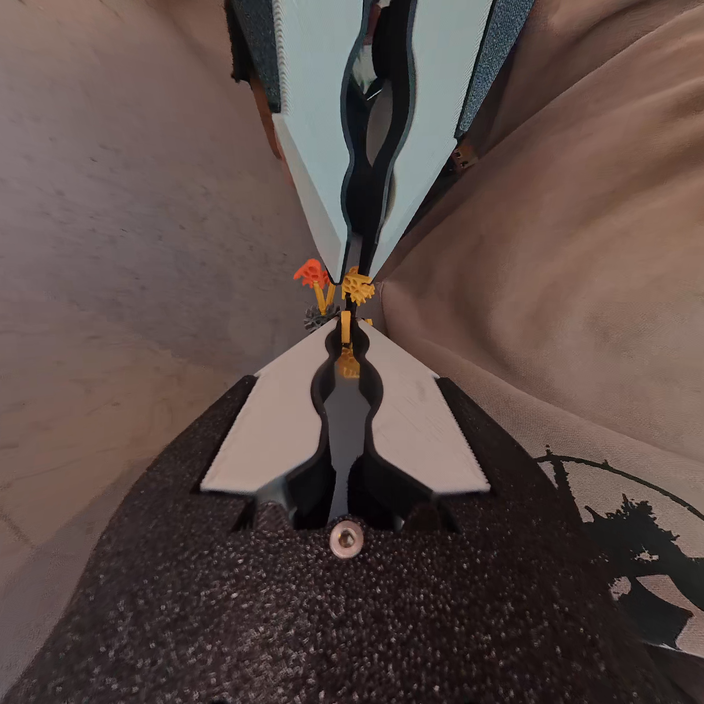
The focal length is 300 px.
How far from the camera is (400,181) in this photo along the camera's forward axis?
0.361ft

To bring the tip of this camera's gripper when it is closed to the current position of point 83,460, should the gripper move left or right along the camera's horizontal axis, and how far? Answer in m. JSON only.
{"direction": "left", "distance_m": 0.090}

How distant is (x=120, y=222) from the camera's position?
143mm

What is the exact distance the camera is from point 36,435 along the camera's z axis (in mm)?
94

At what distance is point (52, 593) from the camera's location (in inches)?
3.28

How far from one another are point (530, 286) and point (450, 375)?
9.7cm

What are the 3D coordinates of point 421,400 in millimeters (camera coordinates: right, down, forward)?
(21, 14, 88)

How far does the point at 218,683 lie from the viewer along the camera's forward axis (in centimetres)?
3.8

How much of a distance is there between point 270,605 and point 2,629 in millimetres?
89

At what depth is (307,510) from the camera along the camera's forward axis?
6.11 inches

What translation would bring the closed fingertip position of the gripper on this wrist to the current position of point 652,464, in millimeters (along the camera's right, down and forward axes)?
(172, 78, 16)

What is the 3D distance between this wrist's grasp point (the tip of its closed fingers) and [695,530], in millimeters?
224

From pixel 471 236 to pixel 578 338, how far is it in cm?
13.1

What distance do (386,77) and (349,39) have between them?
37 mm

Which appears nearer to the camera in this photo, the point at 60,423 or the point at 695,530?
the point at 60,423

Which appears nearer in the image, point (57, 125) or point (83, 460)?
point (83, 460)

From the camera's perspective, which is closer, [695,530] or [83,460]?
[83,460]

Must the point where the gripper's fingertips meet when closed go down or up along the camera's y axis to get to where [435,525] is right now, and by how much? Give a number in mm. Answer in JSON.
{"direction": "down", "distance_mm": 48}

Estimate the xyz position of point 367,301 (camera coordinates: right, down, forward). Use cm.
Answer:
(1.6, -5.3, 31.2)

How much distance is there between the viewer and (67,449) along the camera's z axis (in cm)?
9.7

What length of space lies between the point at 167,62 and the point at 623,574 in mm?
456

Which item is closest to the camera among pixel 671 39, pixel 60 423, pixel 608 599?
pixel 608 599

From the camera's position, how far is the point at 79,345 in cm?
11.1

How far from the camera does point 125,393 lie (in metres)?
0.116

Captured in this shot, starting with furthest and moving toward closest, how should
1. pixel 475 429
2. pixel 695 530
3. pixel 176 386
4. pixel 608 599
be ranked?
1. pixel 695 530
2. pixel 176 386
3. pixel 475 429
4. pixel 608 599

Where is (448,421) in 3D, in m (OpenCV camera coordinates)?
(0.026, 0.019, 0.081)
